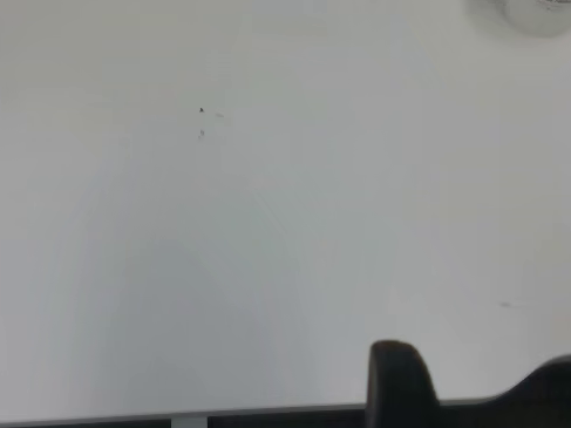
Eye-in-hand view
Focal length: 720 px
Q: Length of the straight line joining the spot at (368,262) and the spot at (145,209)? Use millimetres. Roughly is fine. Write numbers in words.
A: One hundred sixty-nine millimetres
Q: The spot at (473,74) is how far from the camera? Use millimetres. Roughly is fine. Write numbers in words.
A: Five hundred eighty-five millimetres
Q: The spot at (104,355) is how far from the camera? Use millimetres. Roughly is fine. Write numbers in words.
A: Four hundred eighty-six millimetres
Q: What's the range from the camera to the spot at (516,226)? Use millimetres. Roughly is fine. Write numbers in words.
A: Five hundred twenty-six millimetres
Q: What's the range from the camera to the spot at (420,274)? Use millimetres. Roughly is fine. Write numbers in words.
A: Five hundred ten millimetres
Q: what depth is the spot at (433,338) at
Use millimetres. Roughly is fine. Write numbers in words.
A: Four hundred ninety millimetres
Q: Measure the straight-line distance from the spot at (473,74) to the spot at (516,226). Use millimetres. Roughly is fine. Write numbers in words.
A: One hundred thirty-six millimetres
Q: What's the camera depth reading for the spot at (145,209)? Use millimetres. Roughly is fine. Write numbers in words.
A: Five hundred thirty-four millimetres
